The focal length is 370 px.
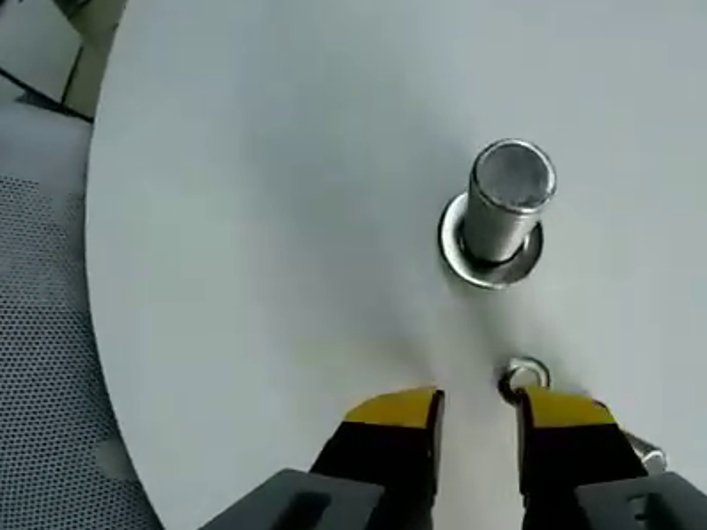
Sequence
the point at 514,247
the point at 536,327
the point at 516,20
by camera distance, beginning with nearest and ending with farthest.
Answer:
the point at 514,247 < the point at 536,327 < the point at 516,20

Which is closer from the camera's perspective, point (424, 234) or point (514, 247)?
point (514, 247)

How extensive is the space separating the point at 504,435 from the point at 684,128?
16.7 cm

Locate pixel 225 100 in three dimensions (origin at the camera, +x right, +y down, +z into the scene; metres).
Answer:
(-0.074, -0.084, 0.182)

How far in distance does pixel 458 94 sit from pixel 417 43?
3.9cm

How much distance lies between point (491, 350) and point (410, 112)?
4.14 inches

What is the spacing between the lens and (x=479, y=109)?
147 mm

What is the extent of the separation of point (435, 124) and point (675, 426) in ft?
0.554

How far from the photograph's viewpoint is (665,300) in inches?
4.44

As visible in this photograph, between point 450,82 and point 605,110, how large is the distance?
7.4 cm

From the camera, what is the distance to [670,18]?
5.07 inches

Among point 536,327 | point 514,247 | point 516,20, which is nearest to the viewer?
point 514,247

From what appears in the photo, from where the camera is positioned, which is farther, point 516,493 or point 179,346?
point 179,346

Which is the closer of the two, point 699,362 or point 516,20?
point 699,362

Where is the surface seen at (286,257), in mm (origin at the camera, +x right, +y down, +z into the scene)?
(-28, -2, 155)

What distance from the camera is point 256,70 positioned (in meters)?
0.182

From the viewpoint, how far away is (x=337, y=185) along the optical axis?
0.155 meters

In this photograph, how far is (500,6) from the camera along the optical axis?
0.509 feet

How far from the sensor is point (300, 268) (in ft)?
0.501

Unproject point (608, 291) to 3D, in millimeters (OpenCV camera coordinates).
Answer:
(97, 13, 120)

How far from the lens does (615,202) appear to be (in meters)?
0.125

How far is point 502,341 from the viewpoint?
0.422 feet

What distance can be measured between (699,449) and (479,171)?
0.157 meters
